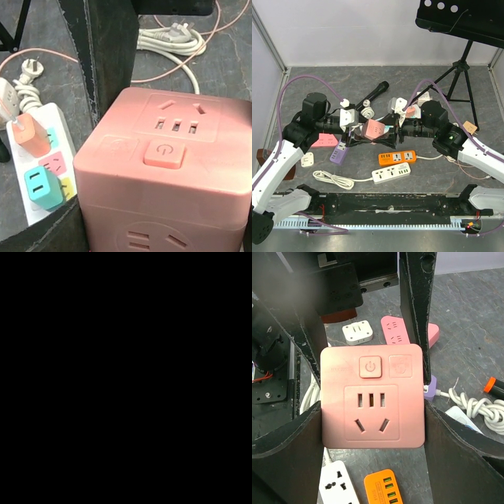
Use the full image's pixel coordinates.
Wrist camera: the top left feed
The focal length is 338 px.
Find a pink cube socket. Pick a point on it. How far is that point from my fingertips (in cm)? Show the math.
Where the fingertips would meet: at (168, 198), depth ≈ 14.9 cm
Pink cube socket: at (168, 152), depth ≈ 11.1 cm
Forward = object depth − fingertip depth = 11.1 − 14.9 = -3.8 cm
Right of the fingertips ≈ 0.1 cm
Down from the fingertips ≈ -2.0 cm
Total distance = √(forward² + right² + down²) = √((-3.8)² + 0.1² + (-2.0)²) = 4.3 cm
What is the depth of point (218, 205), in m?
0.104
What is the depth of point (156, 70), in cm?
52.0
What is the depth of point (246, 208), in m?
0.105
